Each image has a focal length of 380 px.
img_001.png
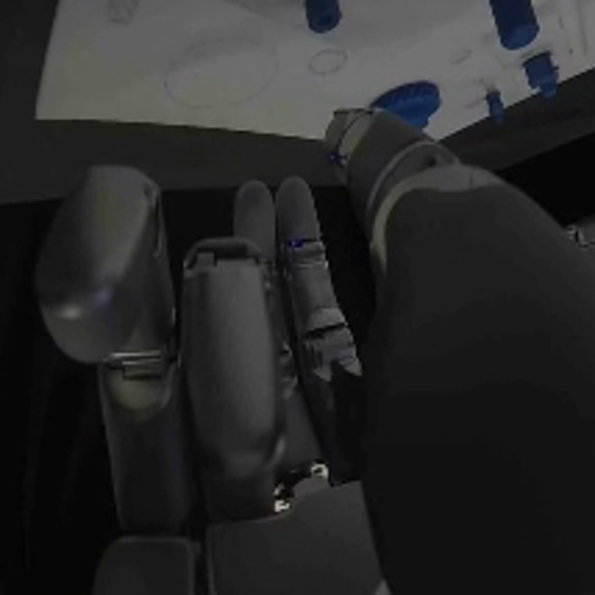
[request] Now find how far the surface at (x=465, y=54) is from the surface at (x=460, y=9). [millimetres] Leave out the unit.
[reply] 85
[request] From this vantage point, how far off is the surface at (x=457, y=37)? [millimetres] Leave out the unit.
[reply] 194
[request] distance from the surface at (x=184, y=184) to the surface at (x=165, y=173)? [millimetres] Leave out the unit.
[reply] 36
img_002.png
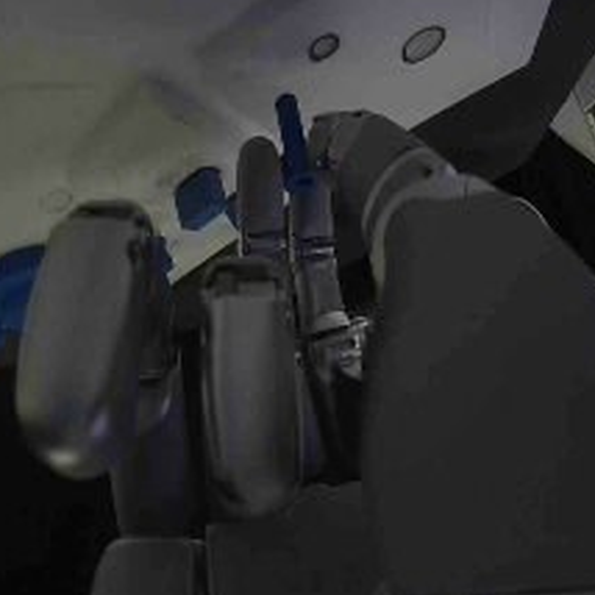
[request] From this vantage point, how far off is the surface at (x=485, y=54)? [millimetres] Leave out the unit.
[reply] 173
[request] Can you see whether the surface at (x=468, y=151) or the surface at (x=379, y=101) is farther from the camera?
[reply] surface at (x=468, y=151)
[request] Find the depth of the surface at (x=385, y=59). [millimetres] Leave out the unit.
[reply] 147
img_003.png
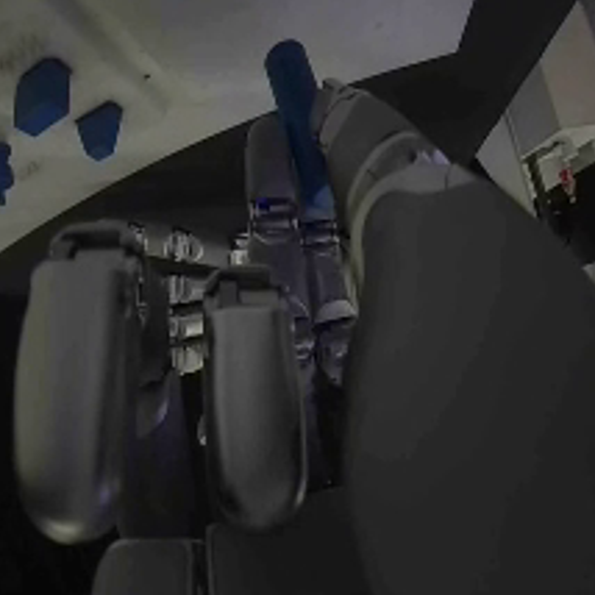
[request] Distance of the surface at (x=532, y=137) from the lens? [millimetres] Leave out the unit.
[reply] 1207
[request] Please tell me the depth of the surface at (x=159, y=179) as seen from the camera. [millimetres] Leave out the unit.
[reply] 271
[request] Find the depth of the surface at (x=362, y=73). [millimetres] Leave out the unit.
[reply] 212
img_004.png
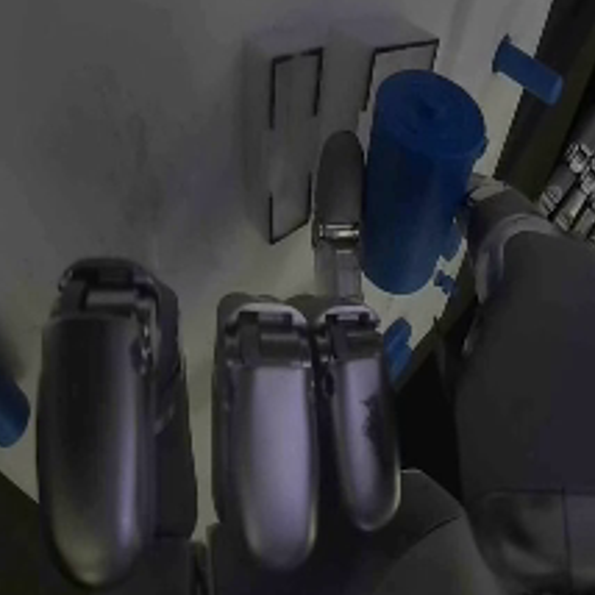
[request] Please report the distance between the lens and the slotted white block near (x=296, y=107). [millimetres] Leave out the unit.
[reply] 109
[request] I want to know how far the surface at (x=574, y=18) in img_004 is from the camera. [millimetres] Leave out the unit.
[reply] 272
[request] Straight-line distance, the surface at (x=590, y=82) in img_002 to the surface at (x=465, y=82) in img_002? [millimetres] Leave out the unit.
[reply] 1381
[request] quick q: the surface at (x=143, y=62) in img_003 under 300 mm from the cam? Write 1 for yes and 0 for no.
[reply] 1
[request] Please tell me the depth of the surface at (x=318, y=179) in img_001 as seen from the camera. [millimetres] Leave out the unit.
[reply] 436
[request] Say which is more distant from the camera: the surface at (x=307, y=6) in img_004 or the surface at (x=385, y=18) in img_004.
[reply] surface at (x=385, y=18) in img_004
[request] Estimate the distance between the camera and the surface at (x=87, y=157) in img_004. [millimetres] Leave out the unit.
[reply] 85
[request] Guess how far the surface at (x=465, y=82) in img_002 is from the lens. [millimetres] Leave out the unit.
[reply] 201
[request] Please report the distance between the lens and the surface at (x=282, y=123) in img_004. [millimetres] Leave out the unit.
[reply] 110
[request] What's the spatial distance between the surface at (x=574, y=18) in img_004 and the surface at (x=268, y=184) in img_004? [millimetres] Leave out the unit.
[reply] 385
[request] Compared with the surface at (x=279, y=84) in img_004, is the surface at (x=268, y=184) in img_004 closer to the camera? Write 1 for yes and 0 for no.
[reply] 0
